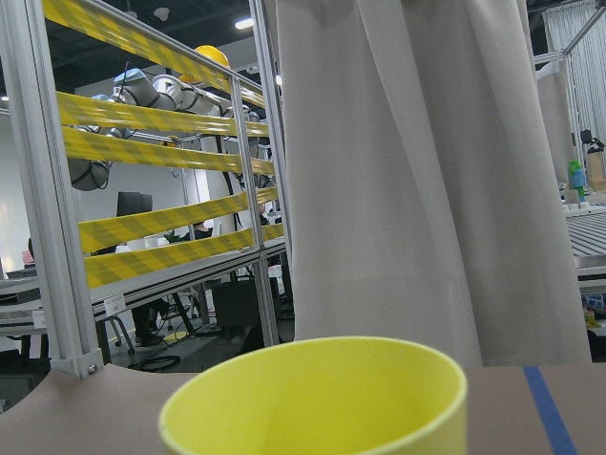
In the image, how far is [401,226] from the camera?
0.915 meters

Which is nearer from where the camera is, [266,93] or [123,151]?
[266,93]

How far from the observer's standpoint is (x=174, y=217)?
5.566ft

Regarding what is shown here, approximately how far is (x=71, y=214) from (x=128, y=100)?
59.10 inches

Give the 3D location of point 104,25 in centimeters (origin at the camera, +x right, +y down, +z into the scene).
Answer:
(-66.1, -67.2, 147.1)

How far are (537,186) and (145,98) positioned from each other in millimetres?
1566

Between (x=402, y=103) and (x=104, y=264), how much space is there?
100.9cm

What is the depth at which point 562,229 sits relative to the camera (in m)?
0.733

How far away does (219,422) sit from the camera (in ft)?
0.444

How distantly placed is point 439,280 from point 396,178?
0.747 ft

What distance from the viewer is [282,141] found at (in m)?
0.987

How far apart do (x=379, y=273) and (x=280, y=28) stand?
1.846ft

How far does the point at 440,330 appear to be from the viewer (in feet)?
2.778

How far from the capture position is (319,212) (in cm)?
95.6

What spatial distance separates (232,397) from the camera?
0.142 metres

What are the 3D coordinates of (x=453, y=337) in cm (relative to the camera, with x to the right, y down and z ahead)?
(27.7, 20.3, 81.4)

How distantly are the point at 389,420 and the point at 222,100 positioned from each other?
7.749ft

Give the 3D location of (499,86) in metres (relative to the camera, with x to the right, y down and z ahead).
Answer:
(0.337, -0.242, 0.760)

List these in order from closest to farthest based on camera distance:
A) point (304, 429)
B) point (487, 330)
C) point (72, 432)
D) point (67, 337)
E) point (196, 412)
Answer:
point (196, 412)
point (304, 429)
point (72, 432)
point (67, 337)
point (487, 330)

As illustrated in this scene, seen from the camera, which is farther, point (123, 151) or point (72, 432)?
point (123, 151)

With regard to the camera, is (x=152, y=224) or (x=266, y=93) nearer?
(x=266, y=93)

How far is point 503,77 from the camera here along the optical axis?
0.755m

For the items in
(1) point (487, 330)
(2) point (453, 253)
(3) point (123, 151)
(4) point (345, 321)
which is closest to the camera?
(2) point (453, 253)
